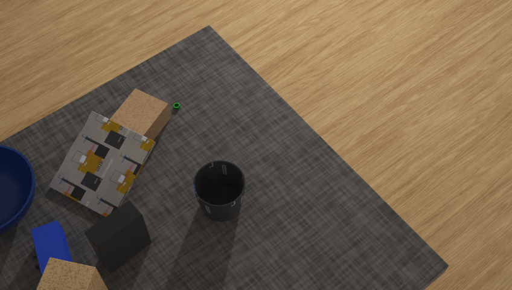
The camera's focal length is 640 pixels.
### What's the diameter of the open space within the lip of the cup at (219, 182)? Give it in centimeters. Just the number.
7

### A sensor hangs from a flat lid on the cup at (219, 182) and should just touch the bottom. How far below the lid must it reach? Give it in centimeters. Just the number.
6

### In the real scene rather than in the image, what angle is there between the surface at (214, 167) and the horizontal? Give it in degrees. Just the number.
86

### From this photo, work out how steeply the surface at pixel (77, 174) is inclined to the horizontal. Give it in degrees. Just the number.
19

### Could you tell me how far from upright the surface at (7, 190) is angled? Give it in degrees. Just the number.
83

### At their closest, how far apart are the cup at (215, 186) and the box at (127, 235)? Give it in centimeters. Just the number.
8

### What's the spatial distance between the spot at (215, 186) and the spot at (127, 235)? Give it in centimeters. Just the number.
16

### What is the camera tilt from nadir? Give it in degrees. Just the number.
33

